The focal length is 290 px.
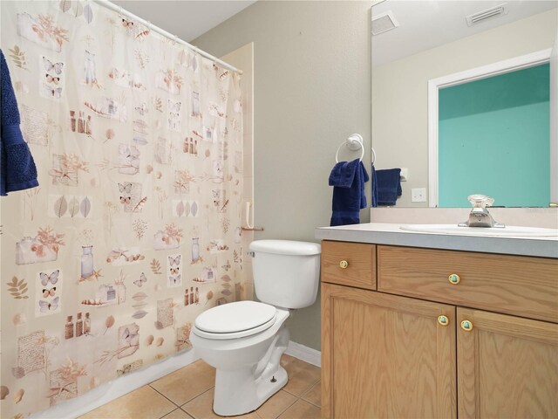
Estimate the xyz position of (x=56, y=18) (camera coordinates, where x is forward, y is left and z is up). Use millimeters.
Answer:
(1262, 969, 828)

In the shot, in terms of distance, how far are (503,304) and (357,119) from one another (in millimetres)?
1128

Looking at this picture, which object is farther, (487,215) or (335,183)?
(335,183)

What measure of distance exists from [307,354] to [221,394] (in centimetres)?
64

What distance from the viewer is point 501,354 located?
0.79 meters

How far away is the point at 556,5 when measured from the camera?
1.14 meters

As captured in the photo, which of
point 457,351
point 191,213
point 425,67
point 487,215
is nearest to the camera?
point 457,351

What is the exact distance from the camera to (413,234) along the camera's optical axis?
913 mm

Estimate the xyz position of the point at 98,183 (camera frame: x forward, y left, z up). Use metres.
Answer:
(1.40, 0.87, 0.12)

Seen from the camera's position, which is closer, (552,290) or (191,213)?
(552,290)

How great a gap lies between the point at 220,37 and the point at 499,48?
189 cm

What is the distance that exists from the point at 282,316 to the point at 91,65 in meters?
1.53

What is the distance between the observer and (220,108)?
2.00 m

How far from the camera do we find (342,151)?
166 centimetres

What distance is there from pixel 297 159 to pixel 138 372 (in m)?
1.51

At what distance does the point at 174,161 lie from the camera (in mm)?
1712

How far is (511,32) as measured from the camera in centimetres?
122

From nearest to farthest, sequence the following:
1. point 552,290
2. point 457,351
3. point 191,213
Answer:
1. point 552,290
2. point 457,351
3. point 191,213

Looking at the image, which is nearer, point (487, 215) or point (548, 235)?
point (548, 235)

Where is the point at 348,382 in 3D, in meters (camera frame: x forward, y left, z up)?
(1.06, -0.25, -0.63)

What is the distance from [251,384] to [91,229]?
1.07m

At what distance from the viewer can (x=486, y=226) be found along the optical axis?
1.11 m

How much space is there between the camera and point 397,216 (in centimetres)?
150
